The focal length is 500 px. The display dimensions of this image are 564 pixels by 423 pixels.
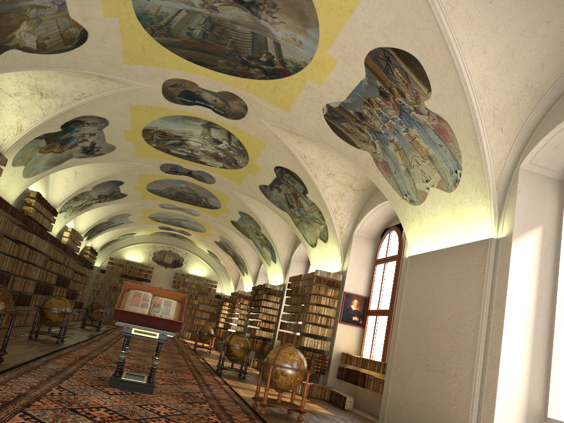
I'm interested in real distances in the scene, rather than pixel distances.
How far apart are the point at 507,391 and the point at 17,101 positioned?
1382cm

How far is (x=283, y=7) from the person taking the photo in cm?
953

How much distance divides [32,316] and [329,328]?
39.6ft

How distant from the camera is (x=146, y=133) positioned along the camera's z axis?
1738 centimetres

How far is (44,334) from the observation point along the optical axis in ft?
49.4

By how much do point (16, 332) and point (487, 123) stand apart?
15.1 m

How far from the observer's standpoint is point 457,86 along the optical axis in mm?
8670

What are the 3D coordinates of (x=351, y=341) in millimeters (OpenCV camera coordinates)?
(2181, 4076, 15758)

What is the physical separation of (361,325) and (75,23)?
11469 mm

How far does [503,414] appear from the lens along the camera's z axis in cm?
799

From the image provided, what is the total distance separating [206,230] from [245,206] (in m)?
10.4

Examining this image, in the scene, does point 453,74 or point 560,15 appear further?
point 453,74

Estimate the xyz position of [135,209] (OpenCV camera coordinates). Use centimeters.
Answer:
(-867, -10, 2981)

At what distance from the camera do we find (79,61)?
39.6 feet

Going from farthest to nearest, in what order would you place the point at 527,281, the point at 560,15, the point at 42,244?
the point at 42,244
the point at 527,281
the point at 560,15

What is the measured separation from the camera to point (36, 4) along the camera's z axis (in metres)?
9.66

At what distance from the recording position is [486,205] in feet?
30.3

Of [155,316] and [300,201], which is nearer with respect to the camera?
[155,316]

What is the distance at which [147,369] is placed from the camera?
1313 cm

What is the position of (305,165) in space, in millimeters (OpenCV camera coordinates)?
(730, -1405, 15442)

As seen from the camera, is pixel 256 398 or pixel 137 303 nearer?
pixel 137 303

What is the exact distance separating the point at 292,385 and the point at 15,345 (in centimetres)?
738

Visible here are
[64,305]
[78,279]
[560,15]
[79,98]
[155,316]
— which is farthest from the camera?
[78,279]
